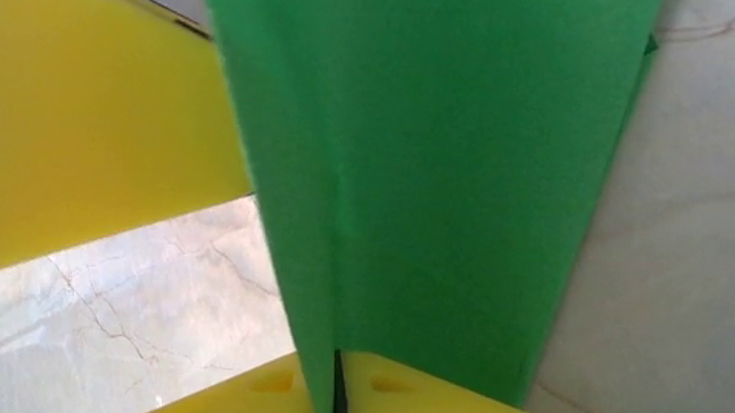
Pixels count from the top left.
Measured at the fingertips, my distance to the paper near <453, 57> is 2.0 inches.
